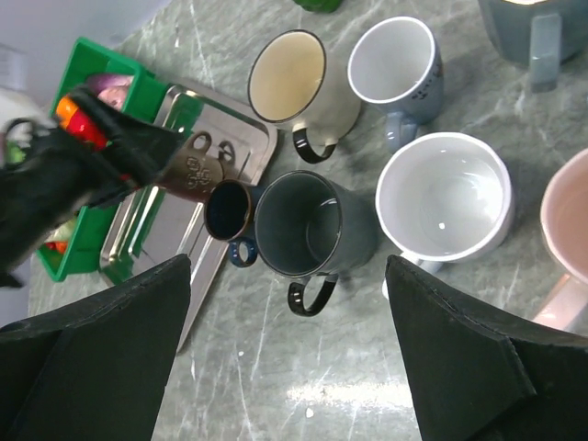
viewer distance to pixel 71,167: 12.2 inches
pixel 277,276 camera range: 16.3 inches
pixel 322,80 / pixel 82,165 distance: 8.8 inches
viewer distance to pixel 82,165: 12.5 inches
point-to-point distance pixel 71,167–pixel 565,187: 14.5 inches
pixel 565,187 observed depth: 8.2 inches
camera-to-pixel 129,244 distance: 22.8 inches
